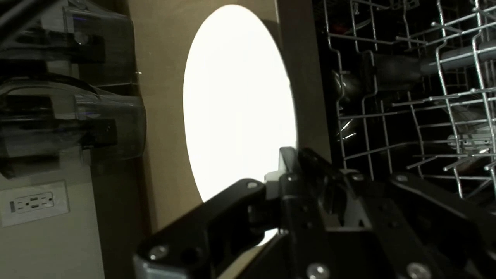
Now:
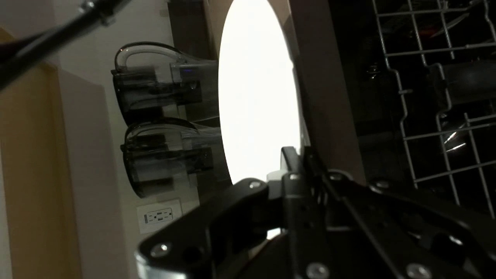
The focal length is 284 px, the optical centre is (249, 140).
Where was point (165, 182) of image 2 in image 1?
[47, 159]
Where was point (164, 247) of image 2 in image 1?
on the gripper
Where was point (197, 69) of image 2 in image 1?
[99, 20]
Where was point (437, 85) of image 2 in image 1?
[368, 71]
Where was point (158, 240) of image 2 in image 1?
on the gripper
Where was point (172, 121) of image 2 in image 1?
[62, 80]
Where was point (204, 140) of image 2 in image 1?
[107, 109]
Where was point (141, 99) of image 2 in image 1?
[14, 46]
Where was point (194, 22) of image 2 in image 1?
out of view
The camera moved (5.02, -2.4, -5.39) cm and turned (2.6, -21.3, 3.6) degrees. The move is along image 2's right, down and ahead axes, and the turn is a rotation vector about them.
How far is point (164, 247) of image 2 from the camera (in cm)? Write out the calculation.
In image 1: it moves with the camera, so can't triangulate
Estimated depth ≈ 8.6 cm
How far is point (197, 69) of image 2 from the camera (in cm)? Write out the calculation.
In image 1: (99, 20)
Lens distortion: small
Without the rotation = (99, 20) rotated by (-2.6, 21.3, -3.6) degrees = (212, 53)
Disparity in y = 53 - 69 = -16 px
Pixels from centre = 53 - 140 = -87 px
Depth = (focal length · move down - pixels from centre · move ahead) / disparity = (284 · (-2.4) - (-87) · (-5.39)) / (-16) = (-681.6 - 468.93) / (-16) = -1150.53 / (-16) = 71.9 cm
